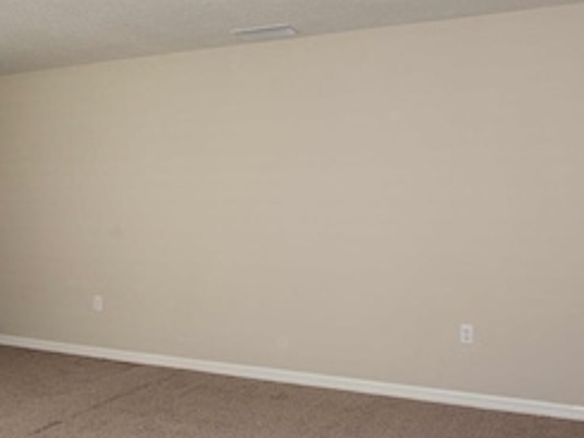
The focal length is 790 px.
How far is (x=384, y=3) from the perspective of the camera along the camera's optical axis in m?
4.60

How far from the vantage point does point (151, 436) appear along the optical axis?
4261 mm

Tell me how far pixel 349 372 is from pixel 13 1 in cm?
319

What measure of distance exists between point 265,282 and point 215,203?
69cm

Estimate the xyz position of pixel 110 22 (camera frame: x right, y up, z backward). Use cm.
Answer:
(-112, 122, -475)

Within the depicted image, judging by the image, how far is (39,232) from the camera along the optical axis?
646cm

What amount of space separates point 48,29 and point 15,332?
2.93 meters

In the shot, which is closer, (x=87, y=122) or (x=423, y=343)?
(x=423, y=343)

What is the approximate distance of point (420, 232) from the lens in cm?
524

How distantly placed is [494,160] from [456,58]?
0.67 metres

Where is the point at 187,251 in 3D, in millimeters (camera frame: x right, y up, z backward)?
(-804, -242, -5943)

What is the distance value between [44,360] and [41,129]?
192 cm

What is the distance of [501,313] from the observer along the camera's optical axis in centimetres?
506

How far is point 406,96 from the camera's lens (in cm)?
525

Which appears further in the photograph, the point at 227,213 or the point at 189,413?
the point at 227,213

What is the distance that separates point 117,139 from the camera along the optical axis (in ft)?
20.1

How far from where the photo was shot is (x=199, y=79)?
5848mm

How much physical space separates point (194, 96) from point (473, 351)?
2.60m

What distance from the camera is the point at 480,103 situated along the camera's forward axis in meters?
5.08

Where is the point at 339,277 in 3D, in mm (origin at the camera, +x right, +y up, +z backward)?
(289, -387, -5454)
